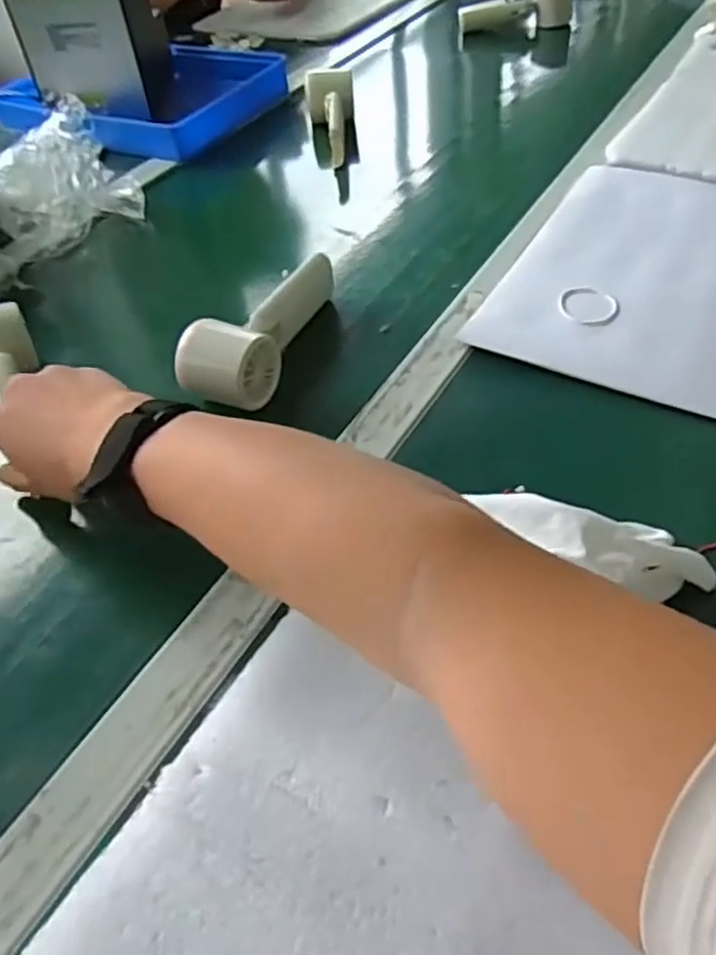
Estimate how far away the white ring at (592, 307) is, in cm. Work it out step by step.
Edge pixels: (558, 296), (617, 317)
True size ≈ 4.8 cm
Apparent size = √((617 − 558)² + (317 − 296)²) = 63 px
Focal length ≈ 700 px
Depth = focal length × true size ÷ apparent size = 700 × 4.8 ÷ 63 = 53.3 cm
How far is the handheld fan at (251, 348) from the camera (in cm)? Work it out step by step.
Edge pixels: (318, 253), (227, 407)
True size ≈ 13.7 cm
Apparent size = √((318 − 227)² + (407 − 253)²) = 179 px
Depth = focal length × true size ÷ apparent size = 700 × 13.7 ÷ 179 = 53.6 cm
